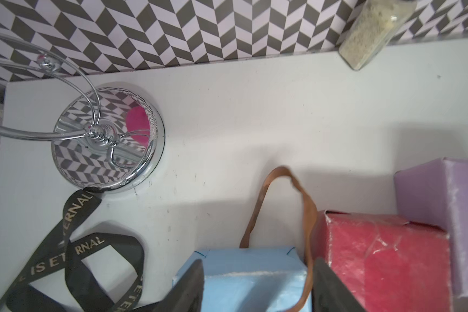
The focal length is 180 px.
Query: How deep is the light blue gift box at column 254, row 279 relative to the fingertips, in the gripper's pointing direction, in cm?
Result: around 4.5 centimetres
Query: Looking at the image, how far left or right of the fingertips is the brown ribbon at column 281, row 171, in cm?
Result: 5.8 centimetres to the right
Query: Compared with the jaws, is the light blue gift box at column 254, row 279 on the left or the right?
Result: right
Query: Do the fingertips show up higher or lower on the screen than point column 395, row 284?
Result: higher
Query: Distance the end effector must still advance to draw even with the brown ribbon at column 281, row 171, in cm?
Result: around 17.6 centimetres
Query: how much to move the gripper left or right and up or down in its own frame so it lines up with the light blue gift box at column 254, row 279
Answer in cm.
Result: 1.0 centimetres to the right, then 9.2 centimetres down
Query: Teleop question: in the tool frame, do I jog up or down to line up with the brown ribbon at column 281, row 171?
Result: down
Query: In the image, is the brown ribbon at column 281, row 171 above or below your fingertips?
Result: above
